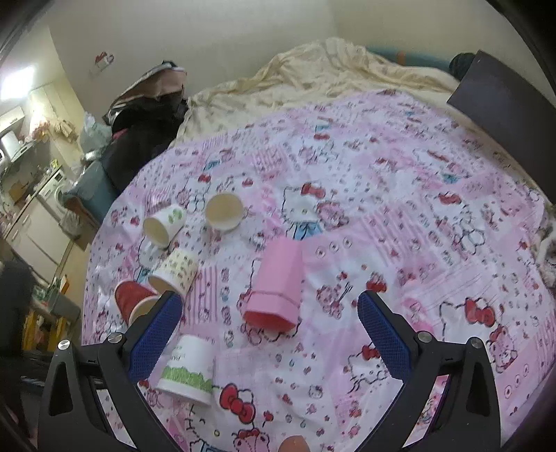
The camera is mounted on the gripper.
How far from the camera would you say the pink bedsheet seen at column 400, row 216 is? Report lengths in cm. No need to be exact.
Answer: Approx. 29 cm
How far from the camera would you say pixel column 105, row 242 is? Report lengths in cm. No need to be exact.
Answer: Approx. 45 cm
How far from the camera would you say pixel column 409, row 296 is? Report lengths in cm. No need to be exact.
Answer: Approx. 22 cm
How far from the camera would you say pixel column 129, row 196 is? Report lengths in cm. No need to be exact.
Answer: Approx. 51 cm
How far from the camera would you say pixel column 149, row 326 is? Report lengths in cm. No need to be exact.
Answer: Approx. 8 cm
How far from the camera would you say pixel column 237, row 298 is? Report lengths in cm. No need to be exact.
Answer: Approx. 30 cm
